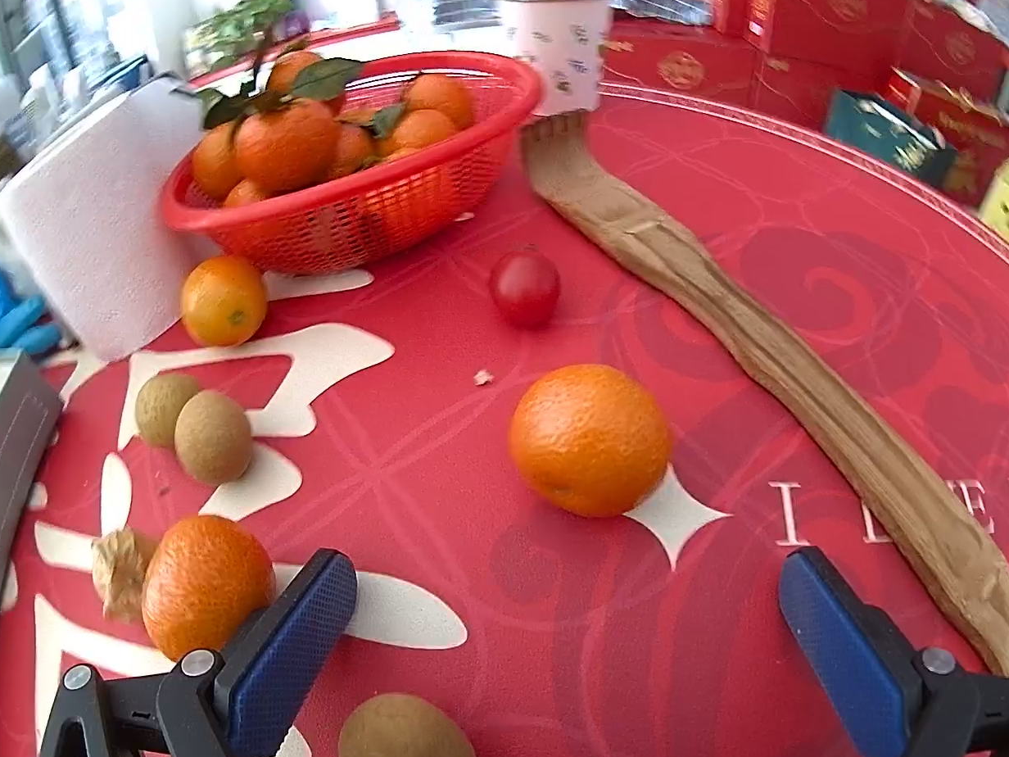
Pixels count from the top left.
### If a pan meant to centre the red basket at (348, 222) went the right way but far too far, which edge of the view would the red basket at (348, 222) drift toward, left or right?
right

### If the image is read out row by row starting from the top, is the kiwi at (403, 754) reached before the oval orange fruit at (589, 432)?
no

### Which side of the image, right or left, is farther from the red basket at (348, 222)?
right

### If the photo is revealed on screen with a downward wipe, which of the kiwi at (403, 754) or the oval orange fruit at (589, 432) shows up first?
the oval orange fruit

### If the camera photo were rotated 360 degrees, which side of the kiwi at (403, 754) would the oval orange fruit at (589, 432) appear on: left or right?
right

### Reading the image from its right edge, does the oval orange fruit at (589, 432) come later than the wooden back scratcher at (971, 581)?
yes

